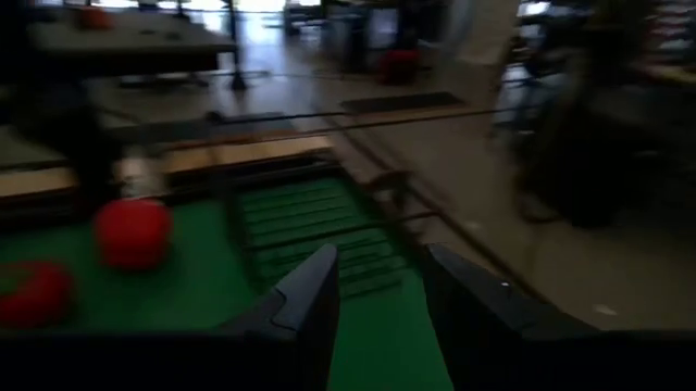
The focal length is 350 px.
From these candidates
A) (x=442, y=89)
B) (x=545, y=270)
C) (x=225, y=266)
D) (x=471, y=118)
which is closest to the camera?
(x=225, y=266)

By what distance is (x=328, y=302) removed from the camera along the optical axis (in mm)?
82

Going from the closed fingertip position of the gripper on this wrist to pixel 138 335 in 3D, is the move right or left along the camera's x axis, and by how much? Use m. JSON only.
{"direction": "left", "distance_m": 0.032}

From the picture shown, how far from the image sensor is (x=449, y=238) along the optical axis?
76.83 inches

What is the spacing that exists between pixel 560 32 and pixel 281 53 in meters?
3.48

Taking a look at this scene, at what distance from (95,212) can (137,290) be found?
17.0 cm

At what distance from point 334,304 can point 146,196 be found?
52.4cm

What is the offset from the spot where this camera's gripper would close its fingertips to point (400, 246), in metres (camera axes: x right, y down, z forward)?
(0.060, 0.049, 0.382)

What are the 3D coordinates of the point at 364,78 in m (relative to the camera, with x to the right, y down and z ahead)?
(0.188, -1.499, 4.477)

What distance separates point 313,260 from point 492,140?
10.971 ft

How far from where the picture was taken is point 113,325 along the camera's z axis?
0.36 metres

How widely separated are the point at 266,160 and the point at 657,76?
2735 mm

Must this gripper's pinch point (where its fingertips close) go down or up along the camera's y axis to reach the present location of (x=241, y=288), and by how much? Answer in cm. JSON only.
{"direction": "down", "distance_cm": 8.8}

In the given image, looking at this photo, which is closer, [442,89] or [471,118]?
[471,118]

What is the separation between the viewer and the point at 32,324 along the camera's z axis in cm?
32.0

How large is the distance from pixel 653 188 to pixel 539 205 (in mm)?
789

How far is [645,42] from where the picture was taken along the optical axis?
7.234ft

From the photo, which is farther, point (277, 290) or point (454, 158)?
point (454, 158)

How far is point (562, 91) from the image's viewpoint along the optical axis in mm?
2134

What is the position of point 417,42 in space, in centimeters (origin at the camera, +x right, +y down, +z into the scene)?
(85.5, -196.8, 449.8)

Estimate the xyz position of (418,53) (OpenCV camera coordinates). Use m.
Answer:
(0.851, -1.791, 4.406)

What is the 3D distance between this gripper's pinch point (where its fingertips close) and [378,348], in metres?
0.28

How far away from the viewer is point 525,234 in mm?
2029

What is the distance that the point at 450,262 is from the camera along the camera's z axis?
0.296 feet

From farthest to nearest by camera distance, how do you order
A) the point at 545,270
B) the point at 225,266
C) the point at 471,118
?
the point at 471,118, the point at 545,270, the point at 225,266

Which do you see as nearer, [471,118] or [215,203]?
[215,203]

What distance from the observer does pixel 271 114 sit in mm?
3168
